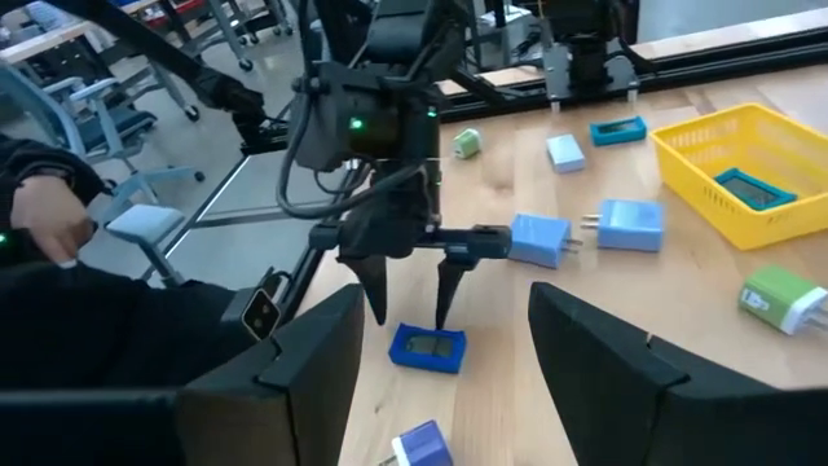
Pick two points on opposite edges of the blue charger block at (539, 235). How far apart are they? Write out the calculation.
Real size ≈ 5.0 cm
Endpoints: (535, 264), (542, 217)
Apparent size = √((542 − 535)² + (264 − 217)²) = 48 px
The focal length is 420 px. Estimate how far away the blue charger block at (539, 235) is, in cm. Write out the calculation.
Distance = focal length × real size / apparent size = 420 × 5.0 / 48 = 43.8 cm
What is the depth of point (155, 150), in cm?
359.0
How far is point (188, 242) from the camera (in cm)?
232.4
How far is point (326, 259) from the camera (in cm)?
52.2
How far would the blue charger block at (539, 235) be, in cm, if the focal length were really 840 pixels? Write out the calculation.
Distance = focal length × real size / apparent size = 840 × 5.0 / 48 = 87.5 cm
